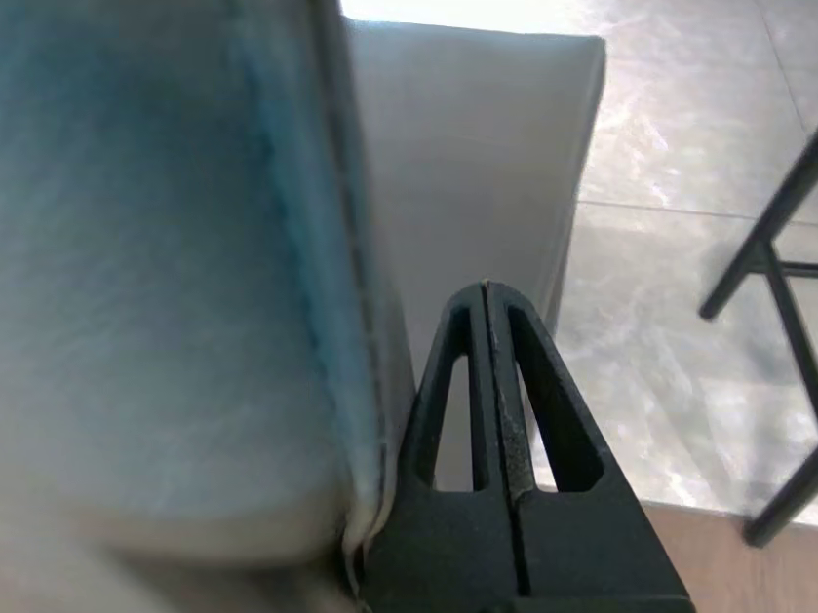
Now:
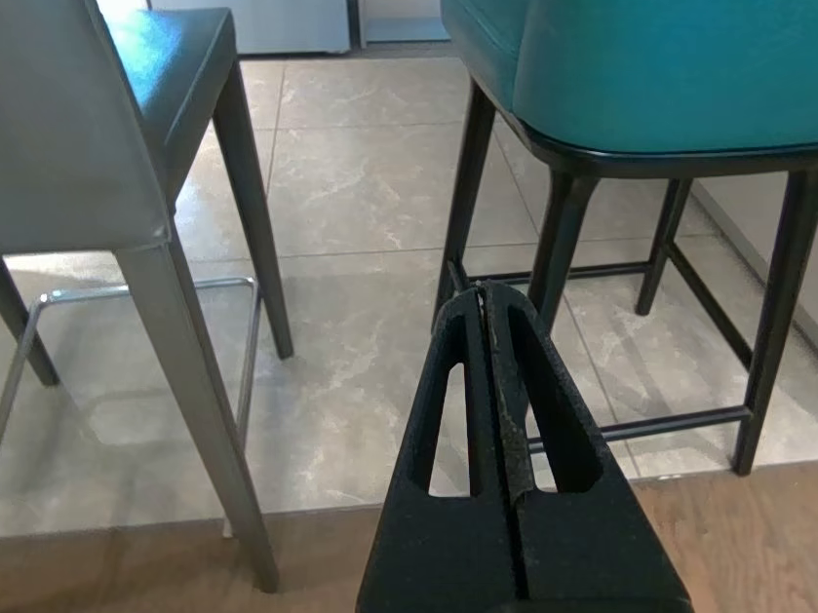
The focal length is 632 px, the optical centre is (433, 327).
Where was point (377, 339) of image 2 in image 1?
[636, 308]
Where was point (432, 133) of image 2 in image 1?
[711, 74]
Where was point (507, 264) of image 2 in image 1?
[793, 246]
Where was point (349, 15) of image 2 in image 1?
out of view
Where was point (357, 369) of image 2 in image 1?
[611, 339]
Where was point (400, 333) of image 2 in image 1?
[662, 306]
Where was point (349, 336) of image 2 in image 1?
[604, 299]
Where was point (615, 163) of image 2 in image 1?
out of view
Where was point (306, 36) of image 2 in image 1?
out of view
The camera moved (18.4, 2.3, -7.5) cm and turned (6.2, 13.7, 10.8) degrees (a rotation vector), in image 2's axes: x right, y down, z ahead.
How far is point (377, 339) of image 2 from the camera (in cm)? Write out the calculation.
Same point in image 1: (636, 308)
Lens distortion: small
Without the rotation = (636, 308) rotated by (-6.2, -13.7, -10.8) degrees = (479, 354)
Shift in x = 479 − 377 = 102 px
Pixels from centre = 479 − 433 = 46 px
Depth = (focal length × move right − pixels from centre × move ahead) / shift = (632 × 18.4 − 46 × (-7.5)) / 102 = (11628.8 − (-345)) / 102 = 11973.8 / 102 = 117.4 cm
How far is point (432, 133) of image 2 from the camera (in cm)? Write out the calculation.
Same point in image 1: (711, 74)
Lens distortion: small
Without the rotation = (711, 74) rotated by (-6.2, -13.7, -10.8) degrees = (499, 134)
Shift in x = 499 − 432 = 67 px
Pixels from centre = 499 − 433 = 66 px
Depth = (focal length × move right − pixels from centre × move ahead) / shift = (632 × 18.4 − 66 × (-7.5)) / 67 = (11628.8 − (-495)) / 67 = 12123.8 / 67 = 181.0 cm
